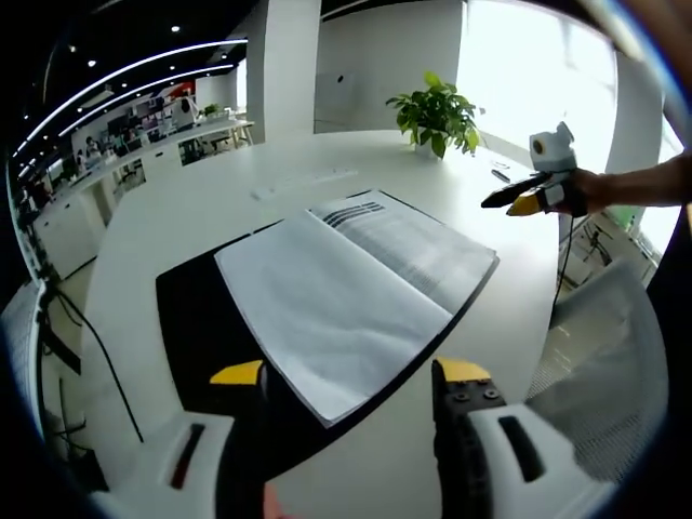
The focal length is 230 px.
Question: farther from camera: point (408,307) or point (348,118)?
Answer: Point (348,118).

Question: How much distance separates the camera from point (344,64)?
Answer: 242.1 cm.

Question: Point (261,96) is how far from the camera?
Answer: 206.6 cm.

Question: Please give distance of point (344,64) from point (253,303).
Answer: 361.7 cm.

Question: depth of point (253,303)
Answer: 25.5 cm.

Question: Who's farther from the camera here, point (436,170) or point (282,202)?
Answer: Point (436,170).

Question: How far from point (282,202) is point (408,307)?
Answer: 33.5 cm.

